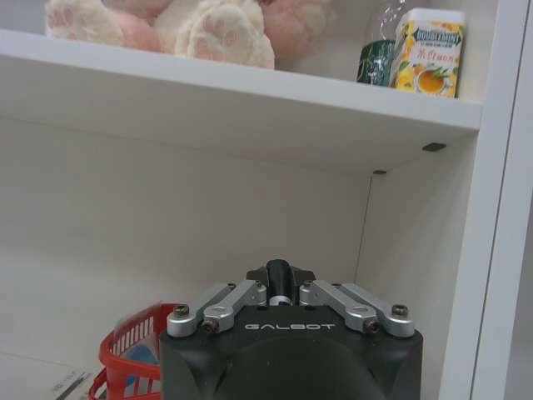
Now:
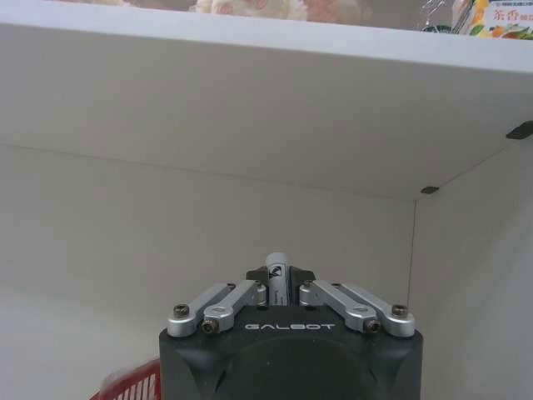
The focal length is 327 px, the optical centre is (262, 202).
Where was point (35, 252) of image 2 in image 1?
[44, 217]
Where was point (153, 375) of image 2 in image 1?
[152, 317]
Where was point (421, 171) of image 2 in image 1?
[369, 161]
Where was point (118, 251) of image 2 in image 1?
[117, 217]
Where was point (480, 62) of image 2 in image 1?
[389, 109]
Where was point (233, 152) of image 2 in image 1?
[213, 139]
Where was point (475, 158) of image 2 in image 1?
[406, 158]
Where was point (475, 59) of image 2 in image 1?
[386, 107]
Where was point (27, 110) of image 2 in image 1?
[29, 101]
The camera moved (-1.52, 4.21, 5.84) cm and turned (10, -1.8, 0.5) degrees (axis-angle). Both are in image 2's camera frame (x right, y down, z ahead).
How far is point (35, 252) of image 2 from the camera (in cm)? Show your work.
In image 1: (44, 217)
Lens distortion: small
Corrected for the turn = (44, 217) rotated by (-10, 1.8, -0.5) degrees = (54, 276)
Parallax in y = 276 - 252 = 24 px
Pixels from centre = 276 - 202 = 74 px
Depth = (focal length · move down - pixels from centre · move ahead) / parallax = (327 · 4.21 - 74 · 5.84) / 24 = (1376.67 - 432.16) / 24 = 944.51 / 24 = 39.4 cm
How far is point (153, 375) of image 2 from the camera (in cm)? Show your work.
In image 1: (152, 317)
Lens distortion: small
Corrected for the turn = (152, 317) rotated by (-10, 1.8, -0.5) degrees = (156, 385)
Parallax in y = 385 - 375 = 10 px
Pixels from centre = 385 - 202 = 183 px
Depth = (focal length · move down - pixels from centre · move ahead) / parallax = (327 · 4.21 - 183 · 5.84) / 10 = (1376.67 - 1068.72) / 10 = 307.95 / 10 = 30.8 cm
